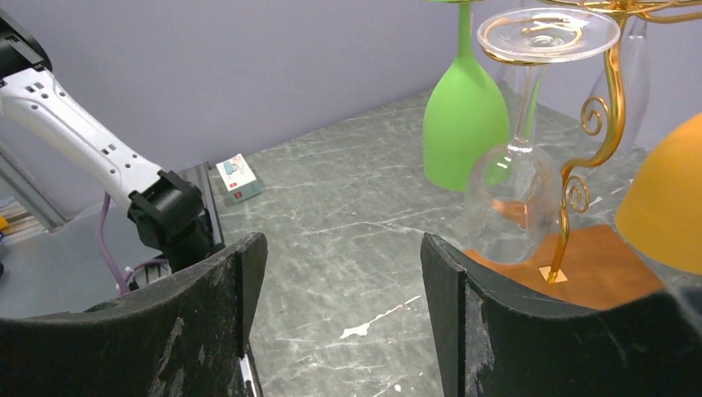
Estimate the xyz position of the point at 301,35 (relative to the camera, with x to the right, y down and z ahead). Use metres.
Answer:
(-0.114, -0.330, 0.733)

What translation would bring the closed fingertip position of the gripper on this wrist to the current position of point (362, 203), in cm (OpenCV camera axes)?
(1.4, -0.8, 46.7)

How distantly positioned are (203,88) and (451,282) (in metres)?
0.73

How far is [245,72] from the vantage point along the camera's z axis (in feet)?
2.37

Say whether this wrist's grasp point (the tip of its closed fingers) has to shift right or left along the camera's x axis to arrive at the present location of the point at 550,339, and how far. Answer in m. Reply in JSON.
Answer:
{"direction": "right", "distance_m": 0.033}

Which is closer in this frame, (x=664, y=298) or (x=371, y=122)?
(x=664, y=298)

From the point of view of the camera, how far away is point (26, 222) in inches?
28.42

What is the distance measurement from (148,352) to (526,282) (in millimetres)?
441

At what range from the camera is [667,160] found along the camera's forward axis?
8.91 inches

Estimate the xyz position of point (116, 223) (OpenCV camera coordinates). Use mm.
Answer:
(-454, 51, 670)

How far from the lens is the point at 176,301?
0.255 ft

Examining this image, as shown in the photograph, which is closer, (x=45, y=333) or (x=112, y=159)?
(x=45, y=333)

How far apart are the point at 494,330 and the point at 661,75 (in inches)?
27.39

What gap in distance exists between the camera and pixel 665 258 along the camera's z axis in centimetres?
24.0

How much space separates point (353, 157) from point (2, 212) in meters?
0.74

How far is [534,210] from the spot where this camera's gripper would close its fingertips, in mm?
170

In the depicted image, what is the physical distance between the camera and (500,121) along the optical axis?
309 mm

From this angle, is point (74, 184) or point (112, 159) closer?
point (112, 159)

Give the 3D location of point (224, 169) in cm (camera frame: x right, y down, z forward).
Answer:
(-26.2, -5.5, 70.7)

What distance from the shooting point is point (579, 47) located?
0.603 ft

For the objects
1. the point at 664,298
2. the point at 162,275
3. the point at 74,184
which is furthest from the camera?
the point at 74,184

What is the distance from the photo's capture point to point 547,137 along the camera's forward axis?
67.9 cm

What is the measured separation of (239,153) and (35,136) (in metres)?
0.35

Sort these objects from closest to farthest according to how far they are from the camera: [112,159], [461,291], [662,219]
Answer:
[461,291], [662,219], [112,159]

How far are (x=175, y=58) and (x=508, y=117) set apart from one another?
60.9 centimetres

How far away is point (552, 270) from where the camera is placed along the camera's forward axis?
424 mm

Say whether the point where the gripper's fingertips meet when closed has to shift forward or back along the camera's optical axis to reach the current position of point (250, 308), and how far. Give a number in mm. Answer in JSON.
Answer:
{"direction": "back", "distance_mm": 22}
